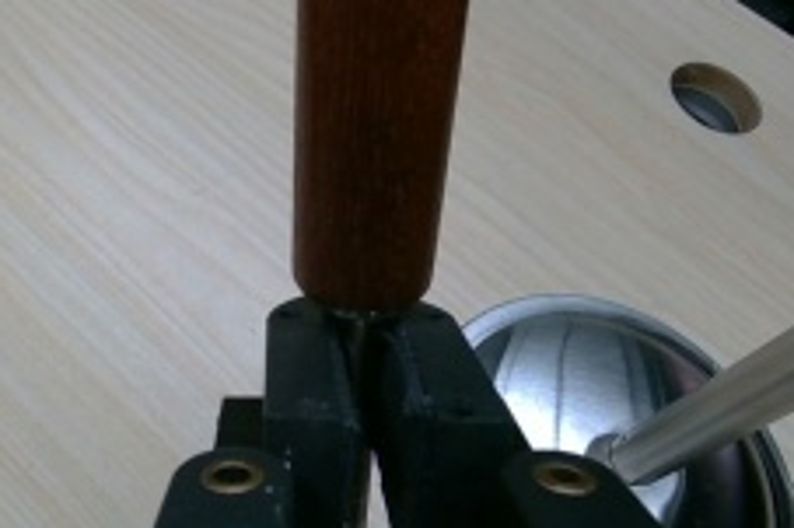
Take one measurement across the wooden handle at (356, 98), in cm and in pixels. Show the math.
Real size ≈ 1.7 cm
Edge pixels: (299, 97), (452, 102)
Apparent size = √((452 - 299)² + (102 - 97)²) = 153 px
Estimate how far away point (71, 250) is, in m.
0.291
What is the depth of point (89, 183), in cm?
30.6
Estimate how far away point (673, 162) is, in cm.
36.2
